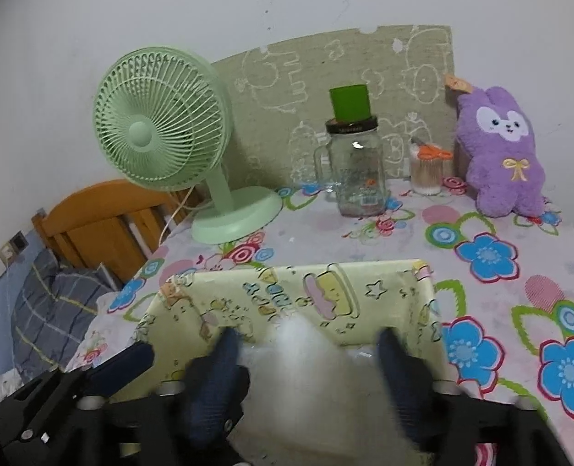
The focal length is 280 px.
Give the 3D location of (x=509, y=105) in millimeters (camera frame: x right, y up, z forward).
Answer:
(337, 214, 305)

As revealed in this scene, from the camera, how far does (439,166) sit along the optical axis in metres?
0.38

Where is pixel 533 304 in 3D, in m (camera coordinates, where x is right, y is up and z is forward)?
(0.243, -0.064, 0.193)

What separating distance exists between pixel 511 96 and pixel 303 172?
1.367 ft

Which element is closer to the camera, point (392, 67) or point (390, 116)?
point (392, 67)

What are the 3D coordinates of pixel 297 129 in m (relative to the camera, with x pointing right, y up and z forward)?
(0.017, 0.191, 0.494)

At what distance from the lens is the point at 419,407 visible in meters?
0.06

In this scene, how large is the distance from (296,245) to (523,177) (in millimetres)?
341

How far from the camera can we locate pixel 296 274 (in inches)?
7.16

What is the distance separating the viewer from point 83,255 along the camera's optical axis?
888 mm

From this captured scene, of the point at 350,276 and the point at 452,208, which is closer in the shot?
the point at 350,276

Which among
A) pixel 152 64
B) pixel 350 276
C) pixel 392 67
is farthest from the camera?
pixel 392 67

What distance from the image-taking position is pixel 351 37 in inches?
14.71

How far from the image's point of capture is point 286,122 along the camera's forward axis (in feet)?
1.61

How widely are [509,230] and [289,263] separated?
0.989 feet

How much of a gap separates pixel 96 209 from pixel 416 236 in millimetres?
837

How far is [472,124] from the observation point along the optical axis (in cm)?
32.7

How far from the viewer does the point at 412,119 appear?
424mm

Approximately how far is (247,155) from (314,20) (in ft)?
0.96

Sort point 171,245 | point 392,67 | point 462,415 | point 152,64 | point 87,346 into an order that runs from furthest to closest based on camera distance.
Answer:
point 171,245 > point 392,67 > point 87,346 > point 152,64 > point 462,415

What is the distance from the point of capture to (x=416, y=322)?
5.58 inches

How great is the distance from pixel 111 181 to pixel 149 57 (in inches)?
19.45

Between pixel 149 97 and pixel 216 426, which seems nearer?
pixel 216 426
